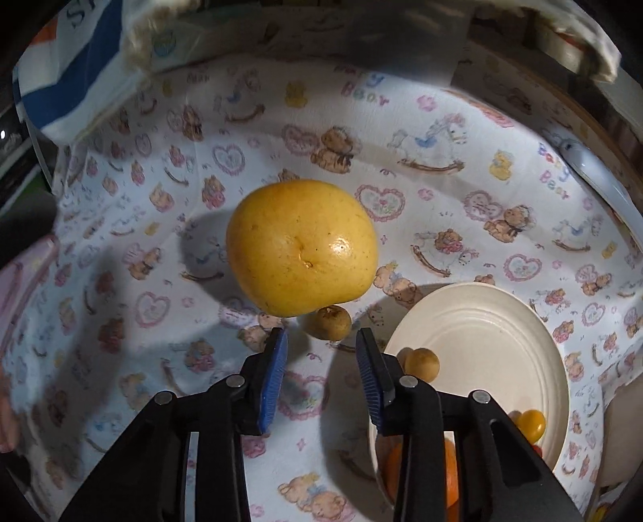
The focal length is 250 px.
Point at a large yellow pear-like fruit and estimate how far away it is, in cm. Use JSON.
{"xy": [302, 247], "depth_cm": 11.1}
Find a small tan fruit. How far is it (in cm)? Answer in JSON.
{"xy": [422, 363], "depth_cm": 13.4}
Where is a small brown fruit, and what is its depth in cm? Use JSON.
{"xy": [328, 321], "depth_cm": 15.2}
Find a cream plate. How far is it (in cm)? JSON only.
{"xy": [482, 361], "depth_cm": 15.1}
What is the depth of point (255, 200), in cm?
12.0
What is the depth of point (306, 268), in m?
0.113
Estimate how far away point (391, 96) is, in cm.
10.9
